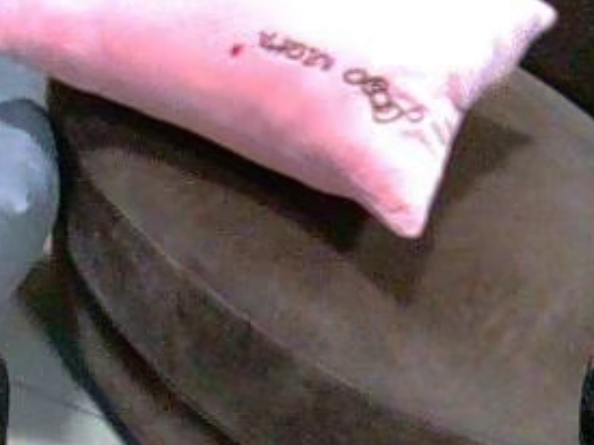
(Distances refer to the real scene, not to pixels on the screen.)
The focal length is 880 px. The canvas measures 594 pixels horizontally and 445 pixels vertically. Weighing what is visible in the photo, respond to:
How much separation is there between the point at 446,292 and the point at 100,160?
0.994ft

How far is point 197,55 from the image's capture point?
2.132 ft

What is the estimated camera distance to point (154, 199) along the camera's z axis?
27.53 inches

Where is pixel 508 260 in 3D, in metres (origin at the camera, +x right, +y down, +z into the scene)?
(0.164, 0.031, 0.692)

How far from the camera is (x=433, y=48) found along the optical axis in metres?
0.629

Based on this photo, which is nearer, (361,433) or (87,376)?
(361,433)

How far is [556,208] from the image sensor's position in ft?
2.505

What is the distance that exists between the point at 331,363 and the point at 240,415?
11.0 cm

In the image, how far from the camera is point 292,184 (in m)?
0.686

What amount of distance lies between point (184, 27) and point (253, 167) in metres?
0.118

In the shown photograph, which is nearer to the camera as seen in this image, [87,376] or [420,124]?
[420,124]

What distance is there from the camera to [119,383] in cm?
84.7

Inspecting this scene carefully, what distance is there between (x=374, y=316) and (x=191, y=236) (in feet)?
0.516

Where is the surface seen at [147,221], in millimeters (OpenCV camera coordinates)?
(-120, 0, 695)

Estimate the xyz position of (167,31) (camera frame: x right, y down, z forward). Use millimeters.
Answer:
(-97, -142, 661)

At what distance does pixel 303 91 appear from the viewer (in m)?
0.619

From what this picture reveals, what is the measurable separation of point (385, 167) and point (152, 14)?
0.219 m

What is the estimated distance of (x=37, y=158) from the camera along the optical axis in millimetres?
740

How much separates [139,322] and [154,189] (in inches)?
4.87

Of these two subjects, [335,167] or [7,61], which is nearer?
[335,167]

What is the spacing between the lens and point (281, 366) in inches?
25.61
